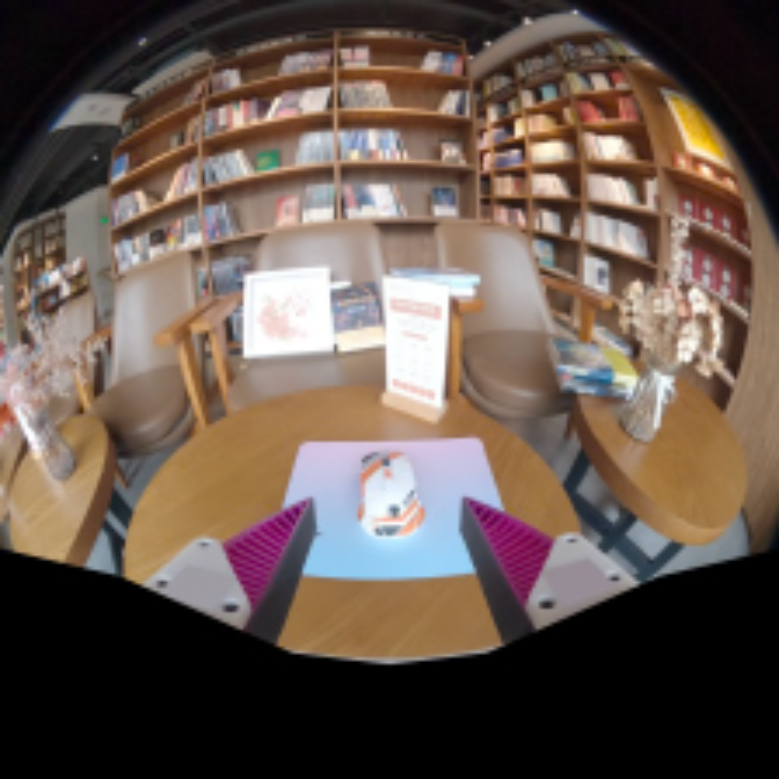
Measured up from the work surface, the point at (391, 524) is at 1.1 inches.
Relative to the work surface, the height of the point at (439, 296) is 7.6 inches.
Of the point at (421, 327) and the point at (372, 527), the point at (372, 527) is lower.
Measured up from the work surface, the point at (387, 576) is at 0.0 inches.
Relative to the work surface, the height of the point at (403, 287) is 7.8 inches.
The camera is 11.8 inches above the work surface.
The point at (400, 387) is 1.2 inches above the work surface.
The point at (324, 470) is 0.0 inches above the work surface.
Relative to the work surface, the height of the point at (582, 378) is 1.1 inches.
